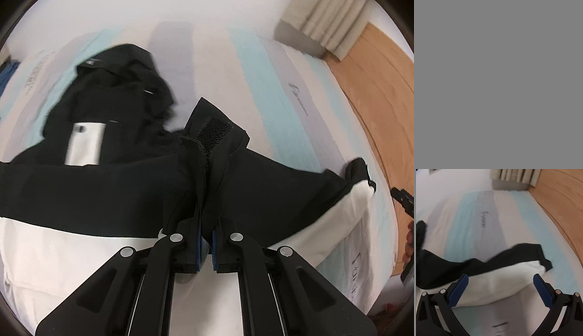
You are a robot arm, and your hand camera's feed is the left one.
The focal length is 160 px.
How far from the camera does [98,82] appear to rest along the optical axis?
0.240 meters

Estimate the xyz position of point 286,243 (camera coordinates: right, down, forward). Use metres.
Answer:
(0.128, 0.116, 0.208)

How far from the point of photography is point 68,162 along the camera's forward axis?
6.95 inches

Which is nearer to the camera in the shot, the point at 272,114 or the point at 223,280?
the point at 223,280

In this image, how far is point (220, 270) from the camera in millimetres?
70

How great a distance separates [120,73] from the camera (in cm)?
25.7

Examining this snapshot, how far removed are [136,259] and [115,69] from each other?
36.2cm

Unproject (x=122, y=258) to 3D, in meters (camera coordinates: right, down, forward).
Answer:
(-0.041, 0.045, 0.063)

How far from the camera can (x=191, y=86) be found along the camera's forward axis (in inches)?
12.57

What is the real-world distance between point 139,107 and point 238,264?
0.244 metres

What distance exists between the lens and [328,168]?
0.314 m

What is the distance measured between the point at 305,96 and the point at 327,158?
237 millimetres

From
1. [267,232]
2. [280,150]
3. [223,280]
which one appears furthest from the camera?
[280,150]

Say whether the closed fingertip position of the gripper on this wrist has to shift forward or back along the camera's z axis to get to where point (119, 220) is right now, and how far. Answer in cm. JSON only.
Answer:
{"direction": "forward", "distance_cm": 4.3}

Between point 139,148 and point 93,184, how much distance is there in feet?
0.282

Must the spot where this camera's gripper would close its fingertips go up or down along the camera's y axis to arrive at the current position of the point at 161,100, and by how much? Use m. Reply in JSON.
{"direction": "up", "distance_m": 0.146}

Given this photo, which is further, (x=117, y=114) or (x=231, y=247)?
(x=117, y=114)

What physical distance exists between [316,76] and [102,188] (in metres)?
0.856

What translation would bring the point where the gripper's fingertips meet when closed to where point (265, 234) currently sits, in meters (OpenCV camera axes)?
(0.090, 0.061, 0.079)

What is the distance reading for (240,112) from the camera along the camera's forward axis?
317 mm

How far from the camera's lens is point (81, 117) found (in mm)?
209

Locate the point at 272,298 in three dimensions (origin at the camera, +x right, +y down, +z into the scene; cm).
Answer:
(2.5, 4.8, 4.0)

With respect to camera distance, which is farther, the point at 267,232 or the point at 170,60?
the point at 170,60

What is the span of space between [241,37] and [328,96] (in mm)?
434

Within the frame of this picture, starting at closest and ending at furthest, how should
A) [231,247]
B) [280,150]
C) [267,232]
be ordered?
[231,247] < [267,232] < [280,150]

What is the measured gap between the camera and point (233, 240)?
0.261ft

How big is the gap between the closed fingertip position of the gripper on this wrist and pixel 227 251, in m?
0.056
